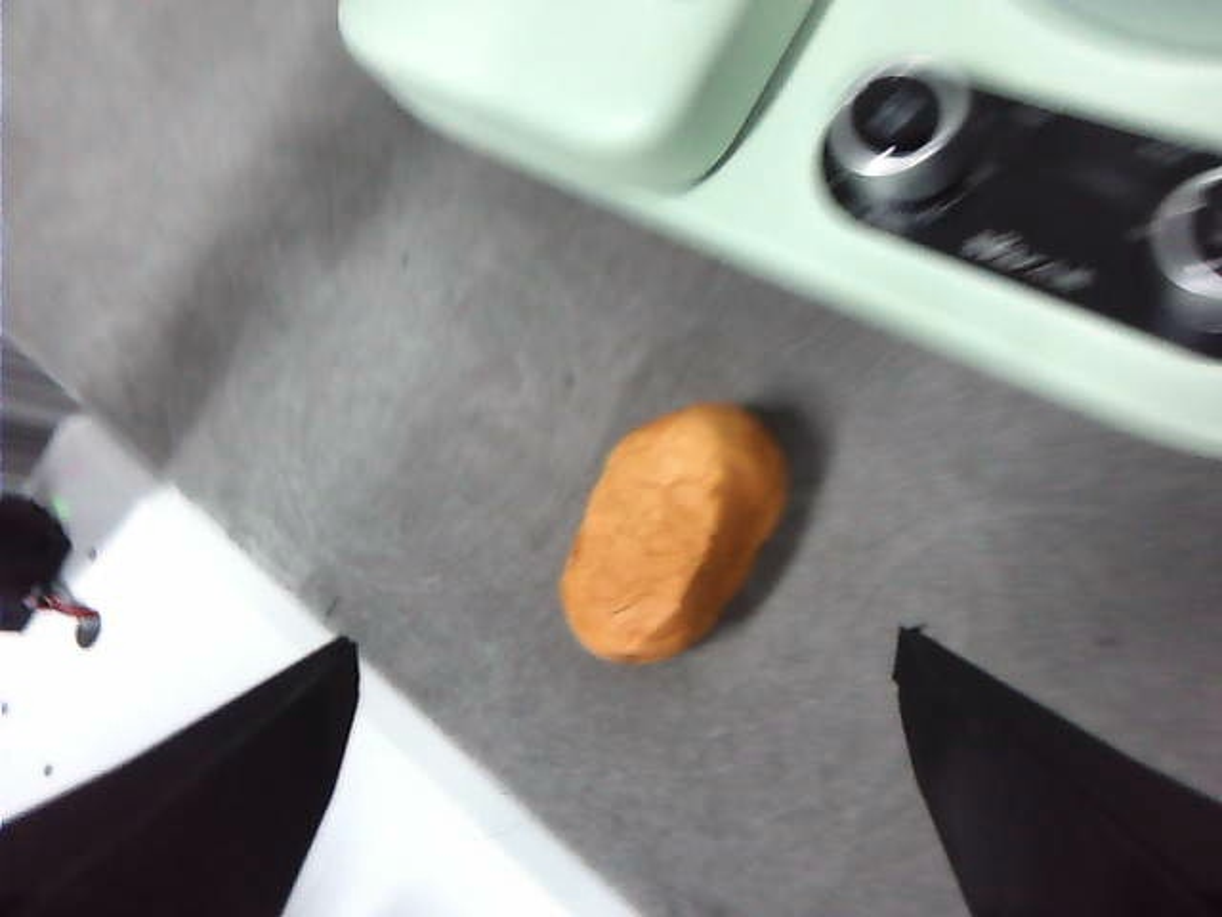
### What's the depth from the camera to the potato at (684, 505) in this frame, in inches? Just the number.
10.2

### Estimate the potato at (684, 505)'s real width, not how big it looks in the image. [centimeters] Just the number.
5.9

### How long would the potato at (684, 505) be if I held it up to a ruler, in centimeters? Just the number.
8.9

